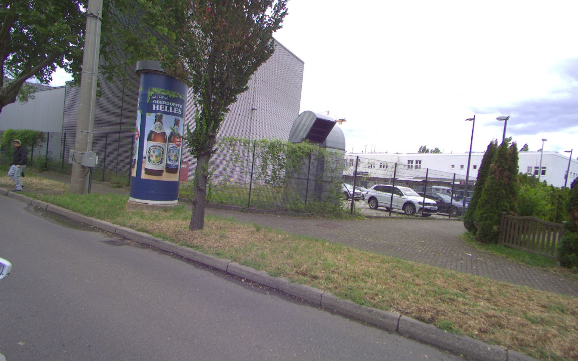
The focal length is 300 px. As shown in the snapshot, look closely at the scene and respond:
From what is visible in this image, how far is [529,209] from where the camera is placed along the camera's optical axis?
9822 mm

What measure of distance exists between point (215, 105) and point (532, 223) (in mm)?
9051

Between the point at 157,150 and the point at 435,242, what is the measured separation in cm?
899

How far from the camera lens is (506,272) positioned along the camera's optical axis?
21.6 feet

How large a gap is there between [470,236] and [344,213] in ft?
15.5

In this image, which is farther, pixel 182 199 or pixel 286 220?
pixel 182 199

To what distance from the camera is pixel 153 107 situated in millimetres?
8462

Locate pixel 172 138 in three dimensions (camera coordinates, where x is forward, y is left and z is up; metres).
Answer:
(8.73, 3.48, 1.43)

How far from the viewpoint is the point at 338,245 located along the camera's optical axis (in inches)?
285

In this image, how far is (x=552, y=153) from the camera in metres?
51.0

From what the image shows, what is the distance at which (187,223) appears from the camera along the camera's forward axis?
7.33m

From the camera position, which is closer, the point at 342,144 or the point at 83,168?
the point at 83,168

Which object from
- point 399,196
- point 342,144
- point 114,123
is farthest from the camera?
point 114,123

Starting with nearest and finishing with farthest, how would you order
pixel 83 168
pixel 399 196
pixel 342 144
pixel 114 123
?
1. pixel 83 168
2. pixel 342 144
3. pixel 399 196
4. pixel 114 123

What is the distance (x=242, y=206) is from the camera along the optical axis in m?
11.7

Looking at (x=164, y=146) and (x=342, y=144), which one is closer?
(x=164, y=146)

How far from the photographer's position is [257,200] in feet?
43.9

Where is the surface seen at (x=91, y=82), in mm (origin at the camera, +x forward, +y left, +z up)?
(10438, 6982, 3594)

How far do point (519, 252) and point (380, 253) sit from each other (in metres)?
4.78

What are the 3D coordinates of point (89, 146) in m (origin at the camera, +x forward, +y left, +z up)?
(10.58, 7.16, 1.46)

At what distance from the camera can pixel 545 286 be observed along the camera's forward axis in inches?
225

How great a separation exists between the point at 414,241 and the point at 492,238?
8.37 feet

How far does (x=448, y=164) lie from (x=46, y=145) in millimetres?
69722
